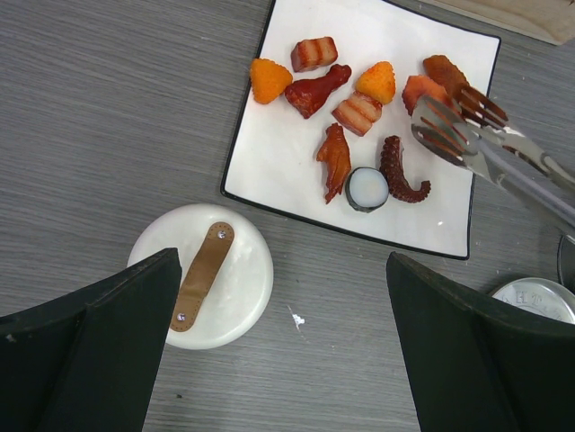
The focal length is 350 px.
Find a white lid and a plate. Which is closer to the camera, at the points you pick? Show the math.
White lid: pixel (235, 298), depth ~ 25.6 cm
Plate: pixel (287, 162), depth ~ 28.3 cm
Depths: 25.6 < 28.3
Closer to the camera: white lid
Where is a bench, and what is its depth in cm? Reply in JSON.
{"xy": [109, 135], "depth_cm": 27.1}
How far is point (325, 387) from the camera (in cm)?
28.8
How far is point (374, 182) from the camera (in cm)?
28.7
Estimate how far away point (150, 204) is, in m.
0.27
